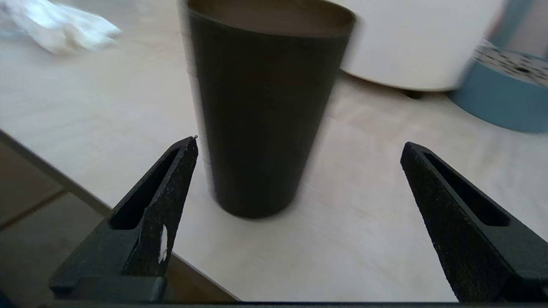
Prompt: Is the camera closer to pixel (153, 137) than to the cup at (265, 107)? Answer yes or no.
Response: No.

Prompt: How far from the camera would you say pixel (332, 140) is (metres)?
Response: 0.24 m.

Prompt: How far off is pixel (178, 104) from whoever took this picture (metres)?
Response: 0.26 m.

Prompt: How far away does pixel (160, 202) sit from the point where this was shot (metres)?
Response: 0.08 m.

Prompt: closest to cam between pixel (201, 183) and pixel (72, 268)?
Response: Pixel (72, 268).

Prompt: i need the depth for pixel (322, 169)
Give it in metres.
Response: 0.21 m.

